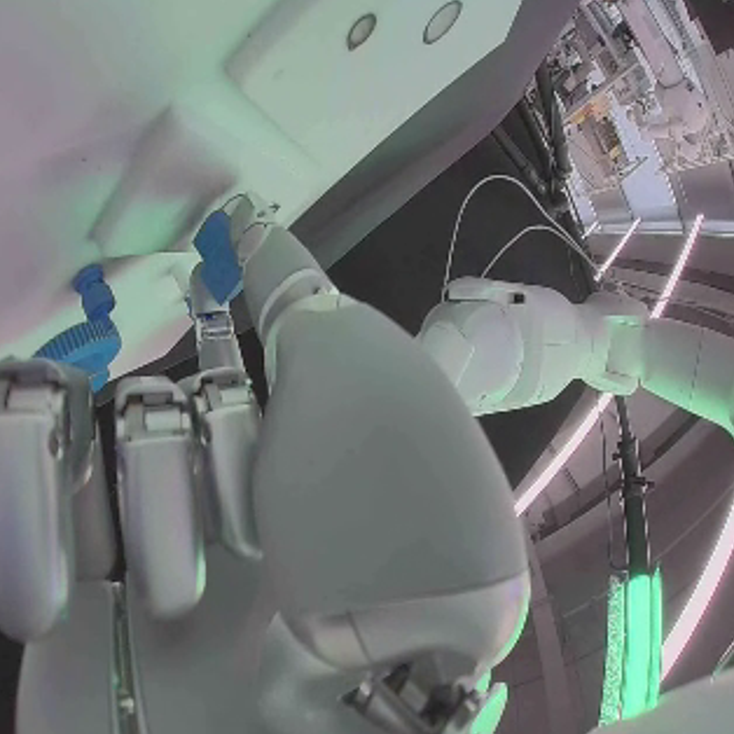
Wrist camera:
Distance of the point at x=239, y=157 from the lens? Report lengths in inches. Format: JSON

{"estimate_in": 4.2}

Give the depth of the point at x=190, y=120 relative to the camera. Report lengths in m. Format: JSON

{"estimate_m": 0.074}

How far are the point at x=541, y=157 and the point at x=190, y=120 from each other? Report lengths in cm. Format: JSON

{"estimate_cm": 77.8}

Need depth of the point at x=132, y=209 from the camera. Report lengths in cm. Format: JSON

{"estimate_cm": 7.9}

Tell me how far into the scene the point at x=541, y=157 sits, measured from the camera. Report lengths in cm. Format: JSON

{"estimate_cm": 61.8}

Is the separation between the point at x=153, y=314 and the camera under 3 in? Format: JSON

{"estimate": false}

